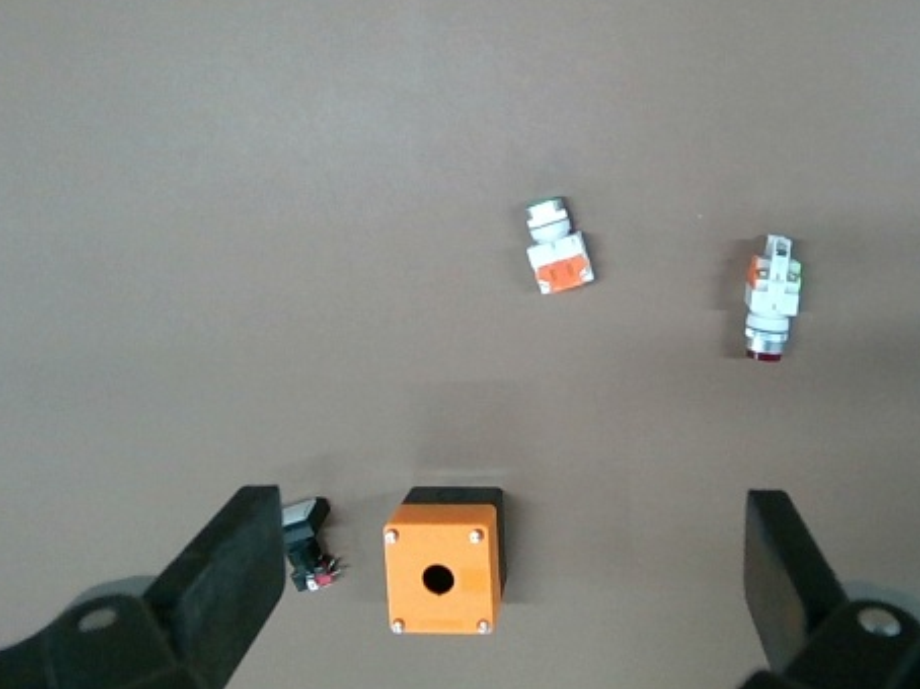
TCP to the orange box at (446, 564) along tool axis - 34.4 cm.
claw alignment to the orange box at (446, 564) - Left: 6.9 cm, then down: 18.7 cm.
